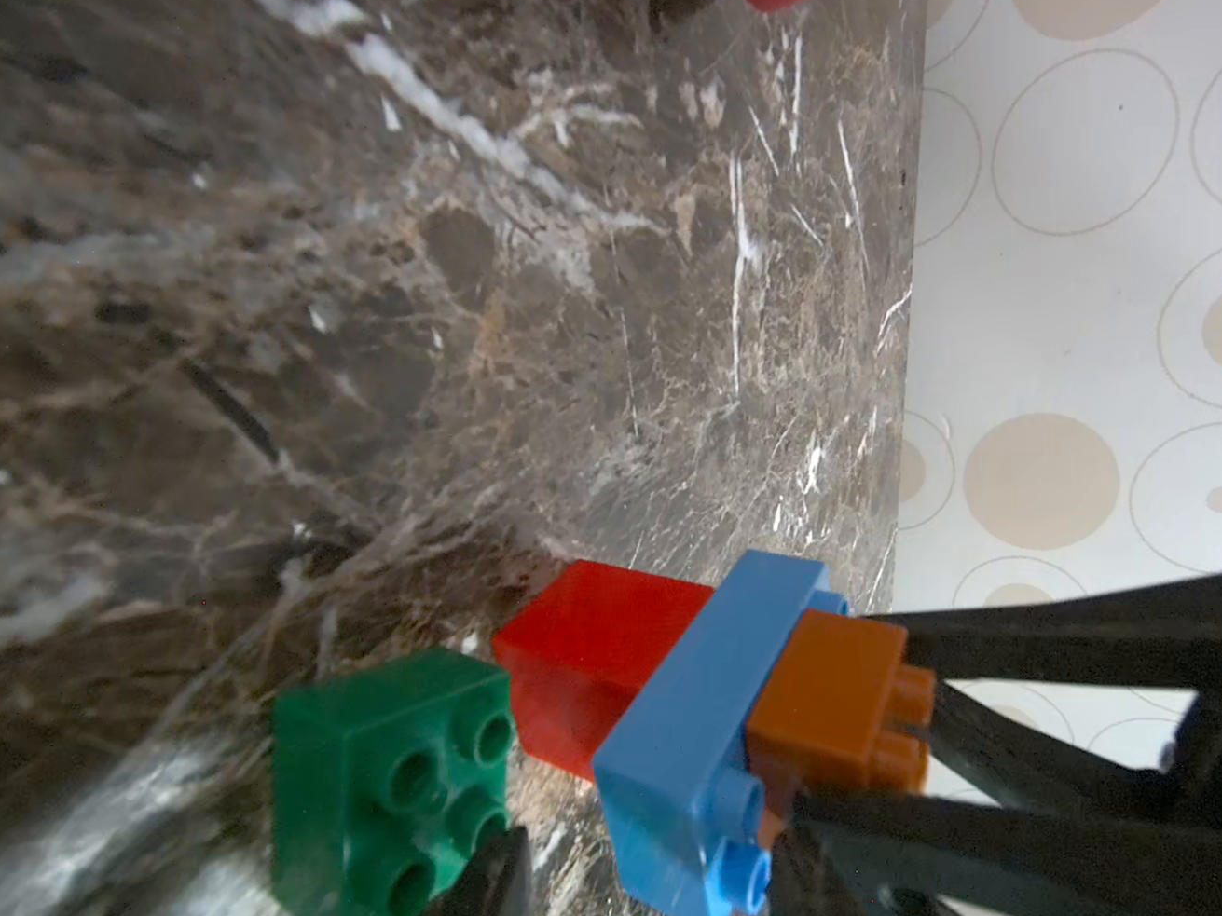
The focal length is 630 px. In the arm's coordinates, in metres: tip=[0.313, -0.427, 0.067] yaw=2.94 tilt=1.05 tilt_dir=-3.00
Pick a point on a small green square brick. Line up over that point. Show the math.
Small green square brick: pixel (379, 781)
Going straight down, the gripper lands at: (644, 862)
Gap right in the image: about -0.024 m
Gap up in the image: about 0.017 m
Image right, in the arm's axes = (cos(yaw), sin(yaw)) = (cos(2.94), sin(2.94)) = (-0.980, 0.200)
Image up, in the arm's axes = (-sin(yaw), cos(yaw)) = (-0.200, -0.980)
Move = gap right * image right + gap up * image up = -0.024 * (-0.980, 0.200) + 0.017 * (-0.200, -0.980) = (0.020, -0.021) m
Goal = tip + move = (0.313, -0.427) + (0.020, -0.021) = (0.333, -0.448) m
Length of the move = sqrt(0.020^2 + (-0.021)^2) = 0.029 m
Lined up already (within 0.02 m)? 0.029 >= 0.02, so no
